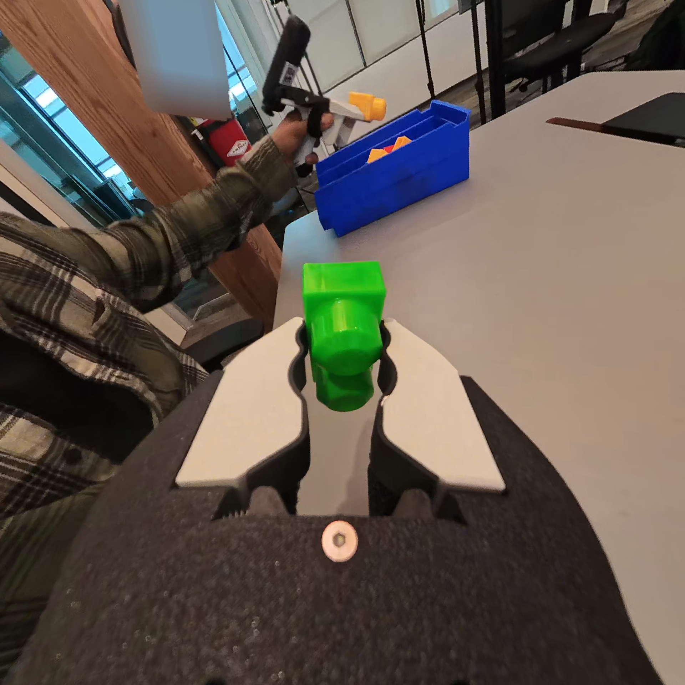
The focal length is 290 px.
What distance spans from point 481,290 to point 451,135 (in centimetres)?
31.3

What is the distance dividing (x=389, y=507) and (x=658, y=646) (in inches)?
5.62

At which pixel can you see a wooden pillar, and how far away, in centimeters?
(111, 130), 63.2 centimeters

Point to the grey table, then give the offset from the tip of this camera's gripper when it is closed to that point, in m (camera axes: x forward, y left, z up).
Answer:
(556, 296), offset (0.142, -0.212, 0.036)

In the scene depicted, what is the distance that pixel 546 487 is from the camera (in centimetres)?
6.2

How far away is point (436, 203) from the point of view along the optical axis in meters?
0.516

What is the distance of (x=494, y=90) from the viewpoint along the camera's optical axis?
3.554 feet

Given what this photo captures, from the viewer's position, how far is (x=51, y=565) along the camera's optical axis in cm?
19.4

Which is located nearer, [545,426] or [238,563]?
[238,563]

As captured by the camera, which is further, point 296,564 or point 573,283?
point 573,283

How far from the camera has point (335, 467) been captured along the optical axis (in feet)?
0.859

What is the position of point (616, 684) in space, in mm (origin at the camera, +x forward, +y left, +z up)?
(36, -35, -43)

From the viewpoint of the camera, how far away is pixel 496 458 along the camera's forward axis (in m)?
0.068

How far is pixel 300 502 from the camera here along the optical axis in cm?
25.3

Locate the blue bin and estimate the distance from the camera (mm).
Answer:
[393, 185], 522 mm

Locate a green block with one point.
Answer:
[343, 326]

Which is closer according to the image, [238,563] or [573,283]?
[238,563]

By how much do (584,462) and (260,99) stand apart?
492.4 centimetres

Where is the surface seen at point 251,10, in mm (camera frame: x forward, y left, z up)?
(3297, 1042, 3804)

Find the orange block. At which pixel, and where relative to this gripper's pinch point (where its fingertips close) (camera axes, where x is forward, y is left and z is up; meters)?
(367,105), offset (0.308, -0.039, 0.363)

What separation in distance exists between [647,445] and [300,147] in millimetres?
586

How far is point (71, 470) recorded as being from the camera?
227 millimetres
